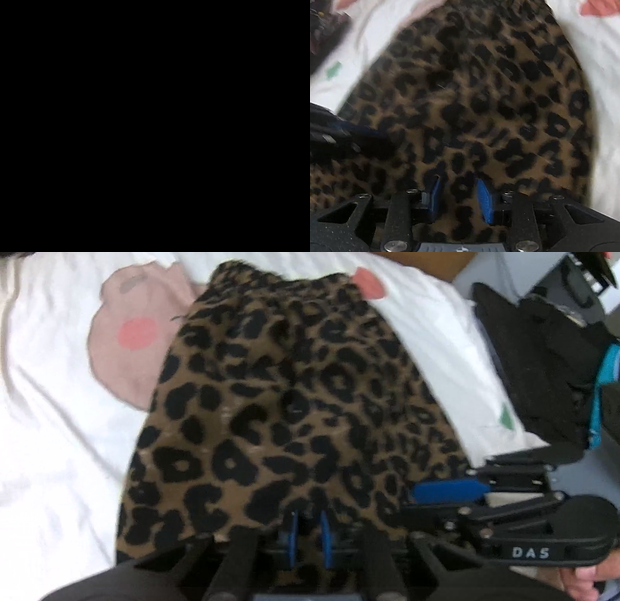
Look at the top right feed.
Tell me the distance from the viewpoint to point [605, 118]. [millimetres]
approx. 157 millimetres
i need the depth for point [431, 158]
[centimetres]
approx. 17.9 centimetres
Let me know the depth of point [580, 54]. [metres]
approx. 0.194 metres
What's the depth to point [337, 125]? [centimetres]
approx. 16.9 centimetres
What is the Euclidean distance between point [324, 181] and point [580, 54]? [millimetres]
approx. 301 millimetres
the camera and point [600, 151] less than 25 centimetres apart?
yes
